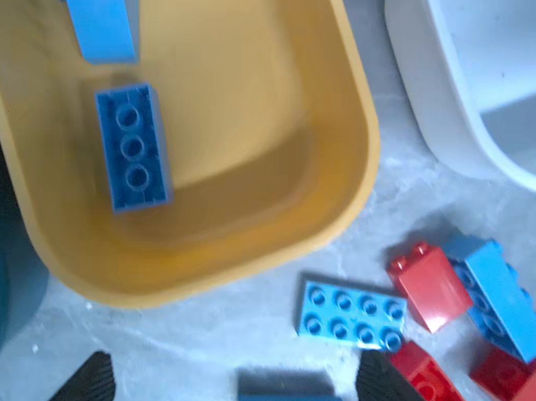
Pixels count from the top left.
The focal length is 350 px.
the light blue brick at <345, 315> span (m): 0.063
